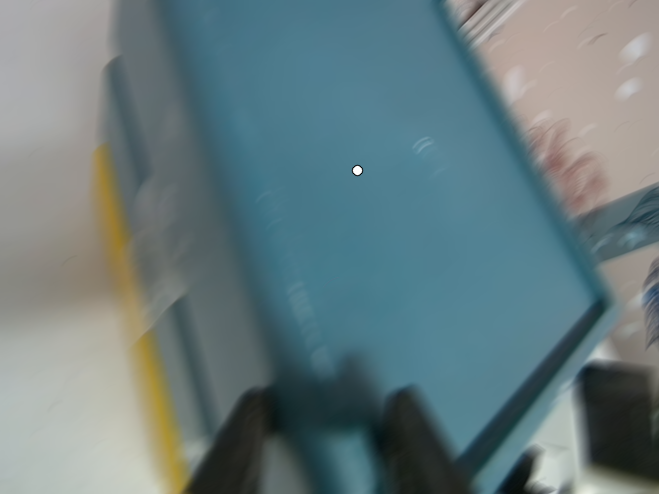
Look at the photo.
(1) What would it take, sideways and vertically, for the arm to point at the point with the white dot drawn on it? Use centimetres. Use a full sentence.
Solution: For the TCP to aim directly at the point with the white dot drawn on it, the required in-plane correction is 1.0 centimeters to the right and 3.6 centimeters up.
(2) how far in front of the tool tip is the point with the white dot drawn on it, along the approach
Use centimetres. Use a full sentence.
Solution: Depth-wise, along the approach, the point with the white dot drawn on it lies in front of the fingers by 5.9 centimeters.
